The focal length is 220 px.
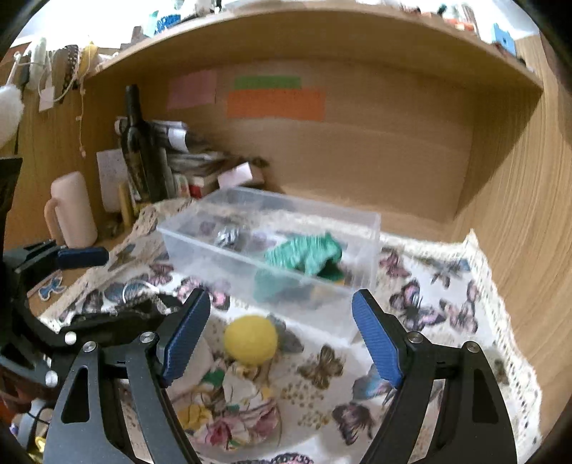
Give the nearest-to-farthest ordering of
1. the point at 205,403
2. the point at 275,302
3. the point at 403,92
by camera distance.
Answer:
the point at 205,403 < the point at 275,302 < the point at 403,92

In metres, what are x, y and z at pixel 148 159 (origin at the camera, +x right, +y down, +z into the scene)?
(-0.235, -0.139, 0.324)

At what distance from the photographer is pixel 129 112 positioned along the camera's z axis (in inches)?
10.93

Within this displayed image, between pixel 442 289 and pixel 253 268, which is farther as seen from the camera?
pixel 442 289

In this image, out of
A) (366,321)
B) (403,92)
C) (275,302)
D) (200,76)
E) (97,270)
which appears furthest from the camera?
(200,76)

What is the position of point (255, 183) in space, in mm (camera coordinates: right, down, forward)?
(-50, -107, 436)

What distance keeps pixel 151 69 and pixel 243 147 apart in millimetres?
288

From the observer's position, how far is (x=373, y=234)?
270 mm

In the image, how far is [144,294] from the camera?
0.24 meters

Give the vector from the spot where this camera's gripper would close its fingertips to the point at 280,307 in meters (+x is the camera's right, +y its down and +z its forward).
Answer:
(-0.001, 0.037, 0.092)

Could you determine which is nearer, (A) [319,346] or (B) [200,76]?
(A) [319,346]

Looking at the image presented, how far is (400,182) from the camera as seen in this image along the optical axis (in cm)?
38.5

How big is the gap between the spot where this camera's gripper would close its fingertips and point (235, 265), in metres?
0.10

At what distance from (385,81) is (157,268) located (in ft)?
1.63

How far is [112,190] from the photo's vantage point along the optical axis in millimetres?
384

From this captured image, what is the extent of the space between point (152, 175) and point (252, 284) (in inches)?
11.40

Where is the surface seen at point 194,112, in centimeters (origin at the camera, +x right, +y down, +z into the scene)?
(-20.1, -29.1, 43.1)

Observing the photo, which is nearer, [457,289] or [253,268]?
[253,268]

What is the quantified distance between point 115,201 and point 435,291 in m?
0.63

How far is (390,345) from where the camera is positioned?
0.07 metres

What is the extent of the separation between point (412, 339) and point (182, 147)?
1.409ft

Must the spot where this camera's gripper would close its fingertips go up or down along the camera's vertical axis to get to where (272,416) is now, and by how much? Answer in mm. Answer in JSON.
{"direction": "down", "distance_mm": 98}

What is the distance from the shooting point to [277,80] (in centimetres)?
35.6

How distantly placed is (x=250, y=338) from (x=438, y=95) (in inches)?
19.35

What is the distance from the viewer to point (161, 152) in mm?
348

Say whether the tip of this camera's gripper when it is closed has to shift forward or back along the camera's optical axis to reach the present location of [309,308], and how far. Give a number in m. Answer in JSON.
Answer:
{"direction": "forward", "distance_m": 0.073}

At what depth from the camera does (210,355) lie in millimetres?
174
